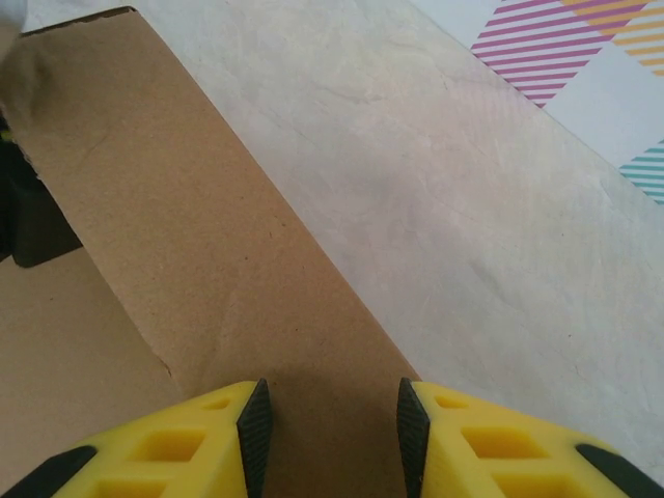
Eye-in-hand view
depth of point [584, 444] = 61 millimeters
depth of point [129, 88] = 120 millimeters
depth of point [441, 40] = 382 millimeters
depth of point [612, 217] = 347 millimeters
